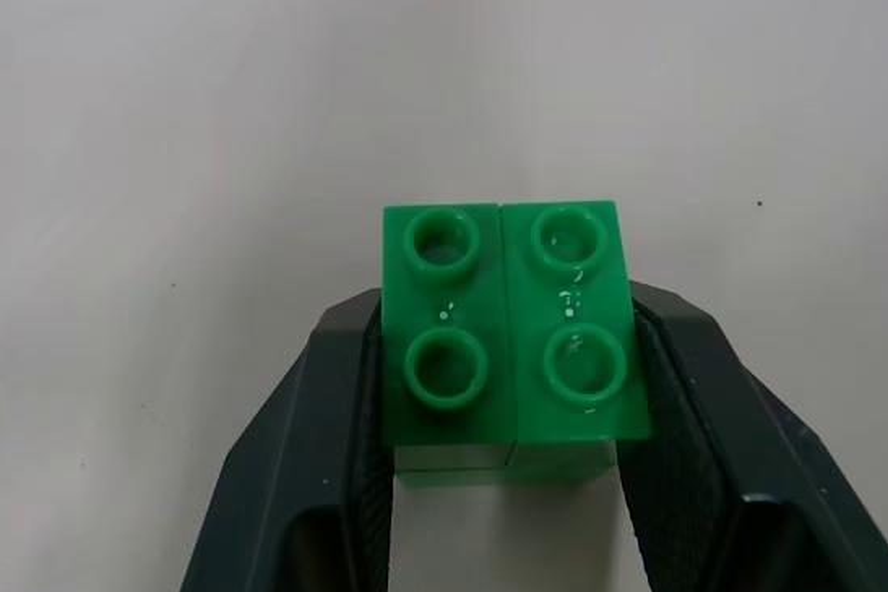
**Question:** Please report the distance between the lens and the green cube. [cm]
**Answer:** 8.3 centimetres

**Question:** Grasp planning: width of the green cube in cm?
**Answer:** 3.2 centimetres

